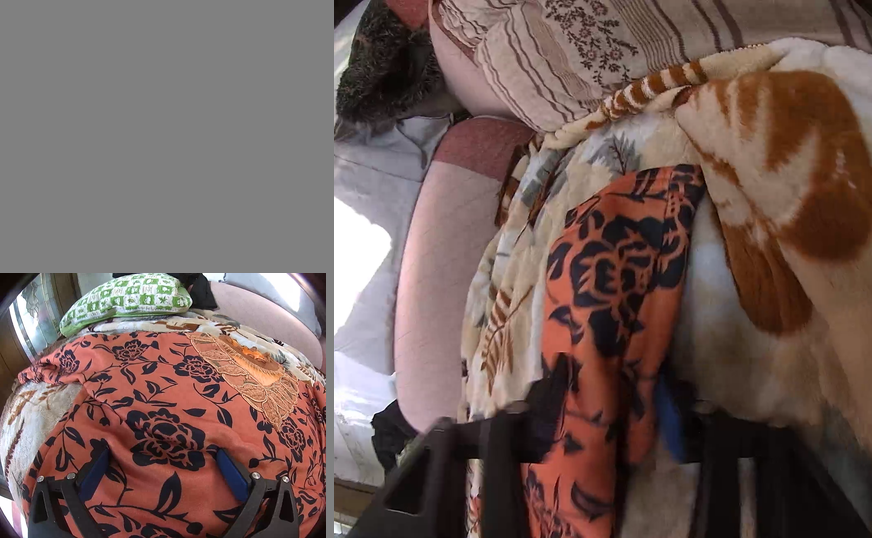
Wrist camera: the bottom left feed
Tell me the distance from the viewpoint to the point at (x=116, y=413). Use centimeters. approximately 11.6 centimeters
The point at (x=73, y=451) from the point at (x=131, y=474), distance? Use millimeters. approximately 64 millimeters
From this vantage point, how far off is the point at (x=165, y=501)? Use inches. approximately 2.9 inches
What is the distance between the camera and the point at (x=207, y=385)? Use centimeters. approximately 14.2 centimeters
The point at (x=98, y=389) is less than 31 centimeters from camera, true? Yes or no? yes
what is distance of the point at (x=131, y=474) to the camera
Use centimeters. approximately 8.7 centimeters
